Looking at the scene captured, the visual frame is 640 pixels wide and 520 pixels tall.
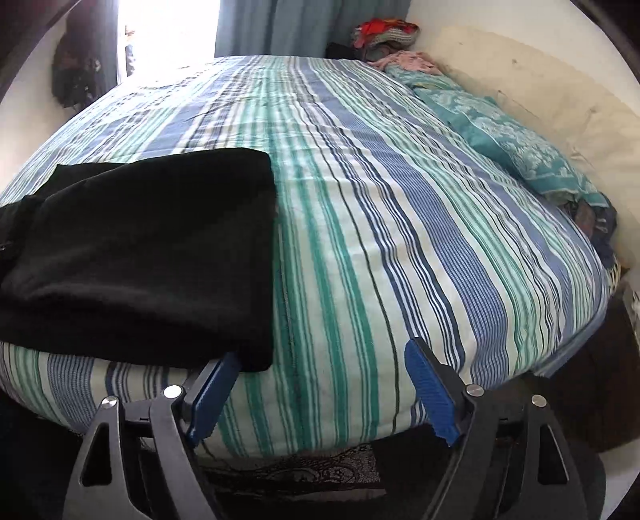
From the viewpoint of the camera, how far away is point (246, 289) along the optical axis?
0.13m

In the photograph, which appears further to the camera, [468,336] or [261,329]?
[468,336]

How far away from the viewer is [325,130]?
344 mm

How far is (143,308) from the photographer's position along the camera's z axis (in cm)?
9.9

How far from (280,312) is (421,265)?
119mm

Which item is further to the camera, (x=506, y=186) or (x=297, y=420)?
(x=506, y=186)

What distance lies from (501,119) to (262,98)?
2.005ft

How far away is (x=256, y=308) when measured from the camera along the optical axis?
4.83 inches

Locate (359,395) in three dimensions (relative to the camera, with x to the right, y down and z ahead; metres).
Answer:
(0.022, 0.070, 0.132)

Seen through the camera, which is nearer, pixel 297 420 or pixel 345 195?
pixel 297 420

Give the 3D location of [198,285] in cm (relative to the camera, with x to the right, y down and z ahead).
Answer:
(-6.8, 0.5, 12.3)

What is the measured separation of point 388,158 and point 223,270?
0.913ft

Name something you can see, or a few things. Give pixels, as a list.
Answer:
- pants (140, 248)
- cream headboard (560, 100)

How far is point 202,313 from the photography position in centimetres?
11.0

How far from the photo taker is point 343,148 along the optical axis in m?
0.30

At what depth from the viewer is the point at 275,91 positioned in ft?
1.60

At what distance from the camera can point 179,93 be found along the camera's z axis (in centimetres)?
43.7

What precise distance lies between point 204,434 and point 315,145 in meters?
0.33
